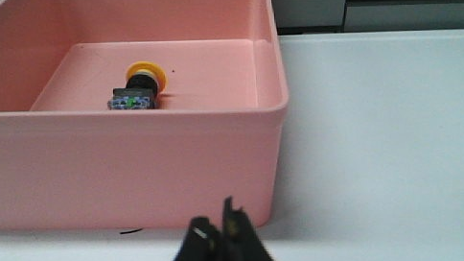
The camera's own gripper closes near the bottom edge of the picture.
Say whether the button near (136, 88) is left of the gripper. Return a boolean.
True
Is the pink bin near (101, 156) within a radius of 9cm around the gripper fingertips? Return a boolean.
False
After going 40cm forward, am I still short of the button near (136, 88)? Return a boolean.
False
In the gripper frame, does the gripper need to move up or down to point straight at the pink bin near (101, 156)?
Down
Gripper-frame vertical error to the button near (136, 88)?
4.7cm down
